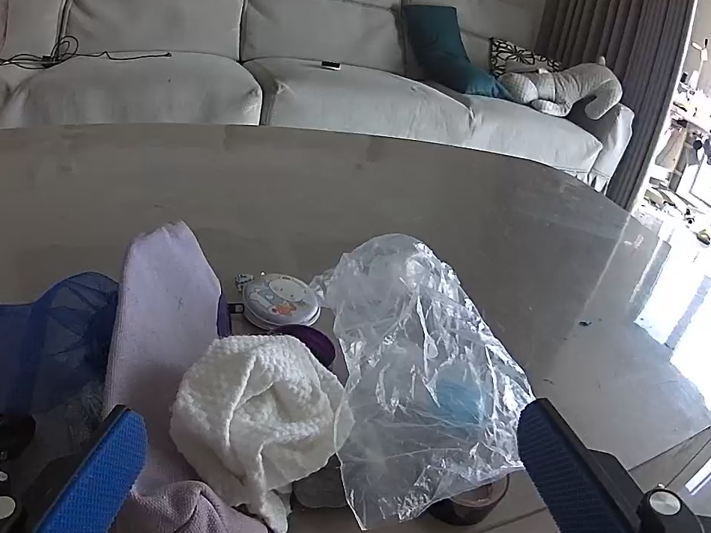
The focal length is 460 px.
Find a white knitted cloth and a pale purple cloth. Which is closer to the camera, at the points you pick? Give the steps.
White knitted cloth: at (258, 413), depth ≈ 16.2 cm
Pale purple cloth: at (168, 331), depth ≈ 20.5 cm
Comparison: 16.2 < 20.5
Closer: white knitted cloth
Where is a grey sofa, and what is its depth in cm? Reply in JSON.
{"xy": [183, 91], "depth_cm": 114.7}
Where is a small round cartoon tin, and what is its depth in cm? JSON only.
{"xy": [277, 301], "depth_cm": 31.4}
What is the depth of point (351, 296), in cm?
25.9
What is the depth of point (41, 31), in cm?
127.8
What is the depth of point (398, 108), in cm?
136.8
